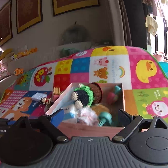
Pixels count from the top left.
Please report how much more distance separates the camera from the crochet doll near (86, 94) than from the spot at pixel (82, 119).

2.6 inches.

Camera-wise, the pink cardboard box near (89, 128) or the spot at pixel (96, 28), which is closer?

The pink cardboard box near (89, 128).

Give the depth of the teal plastic crank toy near (105, 118) relative to the camera.

7.9 inches.

Where along the depth axis is the spot at pixel (157, 47), counting from the camera?

95.4 inches.

